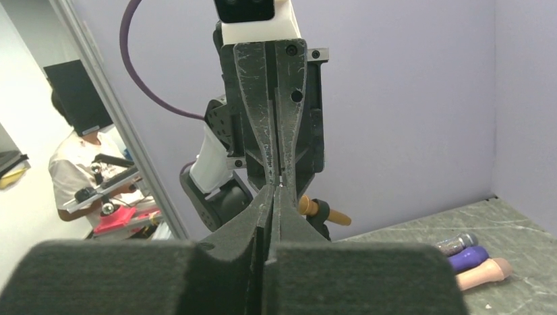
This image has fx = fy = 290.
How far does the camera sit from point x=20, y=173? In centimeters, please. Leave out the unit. 250.1
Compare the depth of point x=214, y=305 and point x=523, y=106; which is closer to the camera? point x=214, y=305
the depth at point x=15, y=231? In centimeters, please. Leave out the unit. 234.7
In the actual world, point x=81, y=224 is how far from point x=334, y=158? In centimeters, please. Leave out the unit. 305.8
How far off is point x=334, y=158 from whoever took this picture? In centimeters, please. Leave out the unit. 87.2
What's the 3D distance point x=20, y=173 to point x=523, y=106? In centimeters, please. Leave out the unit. 333.5
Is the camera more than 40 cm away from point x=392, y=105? Yes.
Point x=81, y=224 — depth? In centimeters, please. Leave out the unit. 295.6
